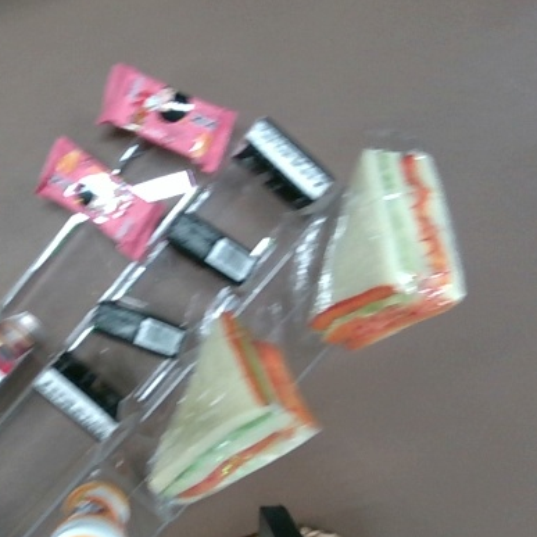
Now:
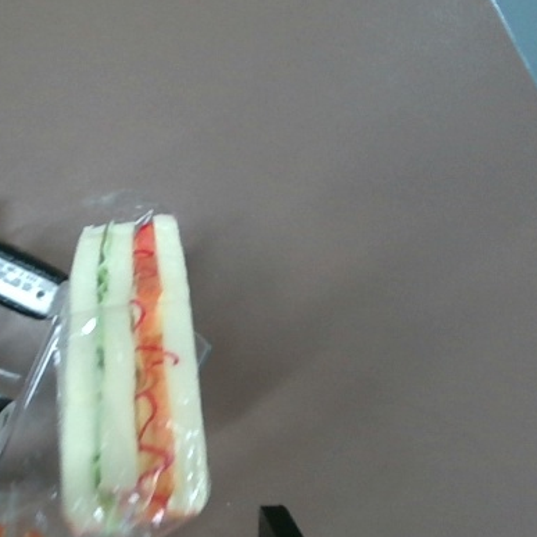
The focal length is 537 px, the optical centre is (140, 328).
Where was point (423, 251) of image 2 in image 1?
out of view
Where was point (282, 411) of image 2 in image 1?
[400, 342]
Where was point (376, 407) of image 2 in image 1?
[470, 358]
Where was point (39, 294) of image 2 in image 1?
[316, 184]
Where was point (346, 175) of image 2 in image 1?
[499, 180]
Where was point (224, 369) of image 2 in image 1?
hidden
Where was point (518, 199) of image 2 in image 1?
out of view
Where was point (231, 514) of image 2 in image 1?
[340, 409]
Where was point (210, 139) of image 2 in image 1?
[408, 125]
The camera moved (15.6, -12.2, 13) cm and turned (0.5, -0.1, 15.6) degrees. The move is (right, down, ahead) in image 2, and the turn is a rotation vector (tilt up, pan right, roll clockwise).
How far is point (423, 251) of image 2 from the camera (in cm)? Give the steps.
Same point in image 1: out of view, so can't triangulate
Depth ~ 41.9 cm
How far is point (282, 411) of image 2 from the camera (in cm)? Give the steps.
Same point in image 1: (400, 342)
Lens distortion: small
Without the rotation = (400, 342) rotated by (-0.5, 0.1, -15.6) degrees = (396, 276)
Parallax in y = 276 - 411 = -135 px
Pixels from centre = 276 - 328 = -52 px
Depth = (focal length * move down - pixels from centre * move ahead) / parallax = (537 * (-12.2) - (-52) * 13) / (-135) = (-6551.4 - (-676)) / (-135) = -5875.4 / (-135) = 43.5 cm
